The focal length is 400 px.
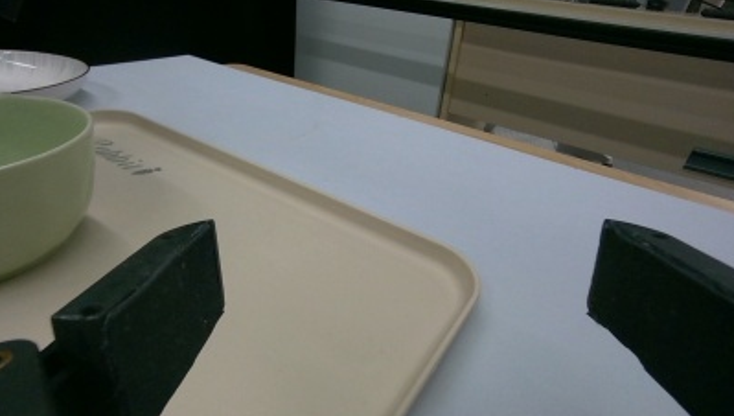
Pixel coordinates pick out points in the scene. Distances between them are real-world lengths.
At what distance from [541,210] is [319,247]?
0.177 metres

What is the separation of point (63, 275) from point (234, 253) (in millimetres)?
82

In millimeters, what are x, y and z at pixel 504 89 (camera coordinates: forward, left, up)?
(1367, -474, 408)

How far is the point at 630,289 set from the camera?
7.6cm

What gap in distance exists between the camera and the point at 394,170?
343 mm

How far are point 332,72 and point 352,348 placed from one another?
1.672 m

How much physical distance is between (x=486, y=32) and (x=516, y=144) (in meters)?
1.019

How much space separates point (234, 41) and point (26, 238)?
1233 mm

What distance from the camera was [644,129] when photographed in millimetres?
1186

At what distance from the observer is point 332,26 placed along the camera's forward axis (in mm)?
1625

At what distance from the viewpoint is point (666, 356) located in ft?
0.223

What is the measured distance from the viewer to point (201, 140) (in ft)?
1.090

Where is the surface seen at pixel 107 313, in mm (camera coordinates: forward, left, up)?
(57, 37, -15)

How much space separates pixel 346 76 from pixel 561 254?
1.554 meters

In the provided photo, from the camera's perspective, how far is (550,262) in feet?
0.810

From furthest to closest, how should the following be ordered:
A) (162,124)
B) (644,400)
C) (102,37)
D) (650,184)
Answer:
(102,37), (650,184), (162,124), (644,400)

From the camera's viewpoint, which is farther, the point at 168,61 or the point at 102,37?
the point at 102,37

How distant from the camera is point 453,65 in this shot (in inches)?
55.70

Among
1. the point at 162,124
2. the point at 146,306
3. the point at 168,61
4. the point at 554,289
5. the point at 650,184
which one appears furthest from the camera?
the point at 168,61

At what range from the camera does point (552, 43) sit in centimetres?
123.2

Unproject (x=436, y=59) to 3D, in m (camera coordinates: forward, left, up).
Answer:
(1.435, -0.252, 0.533)

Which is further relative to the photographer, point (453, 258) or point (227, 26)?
point (227, 26)
